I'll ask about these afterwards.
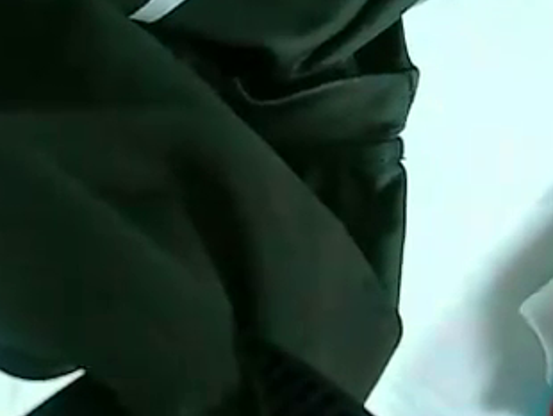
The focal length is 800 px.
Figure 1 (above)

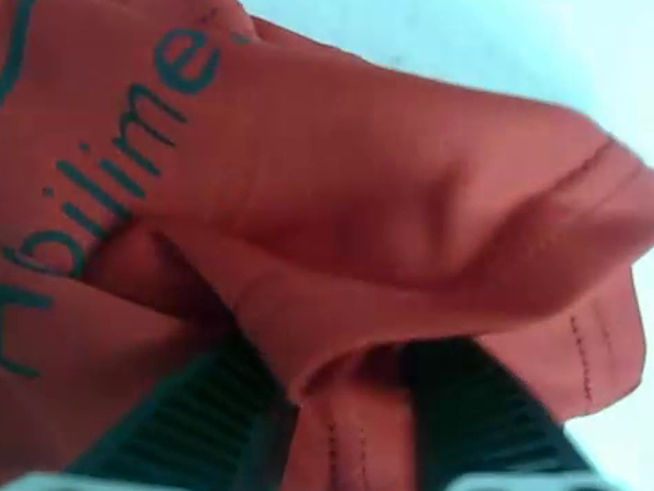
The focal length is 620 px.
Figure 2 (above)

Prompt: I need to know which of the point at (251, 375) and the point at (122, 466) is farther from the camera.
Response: The point at (251, 375)

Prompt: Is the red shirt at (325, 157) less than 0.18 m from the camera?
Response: Yes

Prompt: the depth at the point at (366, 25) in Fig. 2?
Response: 0.136 m

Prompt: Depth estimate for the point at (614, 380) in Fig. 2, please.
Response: 0.137 m

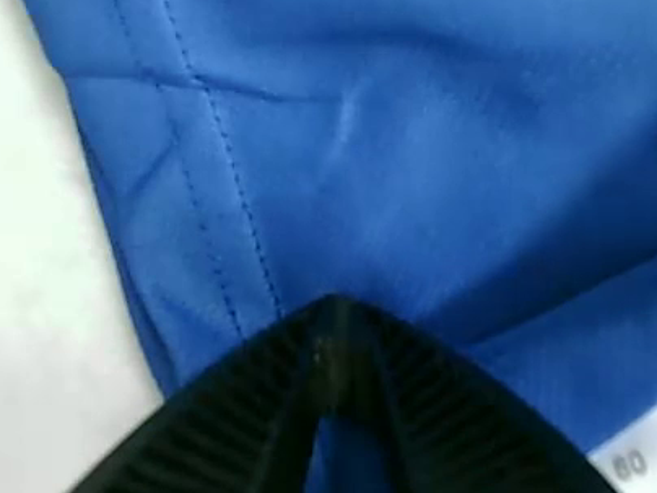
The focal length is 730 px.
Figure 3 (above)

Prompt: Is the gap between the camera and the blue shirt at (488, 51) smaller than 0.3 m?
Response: Yes

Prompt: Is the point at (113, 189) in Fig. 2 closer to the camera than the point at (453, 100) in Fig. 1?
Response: Yes

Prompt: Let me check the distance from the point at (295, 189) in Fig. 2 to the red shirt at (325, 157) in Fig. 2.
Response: 0.009 m

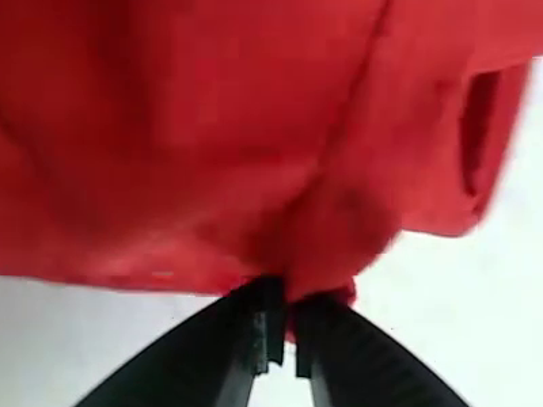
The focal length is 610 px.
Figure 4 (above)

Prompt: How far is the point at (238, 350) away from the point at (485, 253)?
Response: 0.077 m

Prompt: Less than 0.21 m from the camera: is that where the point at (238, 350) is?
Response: Yes

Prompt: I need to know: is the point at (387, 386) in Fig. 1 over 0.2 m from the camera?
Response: Yes

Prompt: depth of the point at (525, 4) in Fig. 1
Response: 0.237 m

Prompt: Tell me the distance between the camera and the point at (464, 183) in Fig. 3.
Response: 0.121 m

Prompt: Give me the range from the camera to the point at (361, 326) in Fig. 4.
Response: 0.120 m

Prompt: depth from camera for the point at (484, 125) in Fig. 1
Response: 0.243 m

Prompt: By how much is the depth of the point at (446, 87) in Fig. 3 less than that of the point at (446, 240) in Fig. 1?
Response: 0.129 m

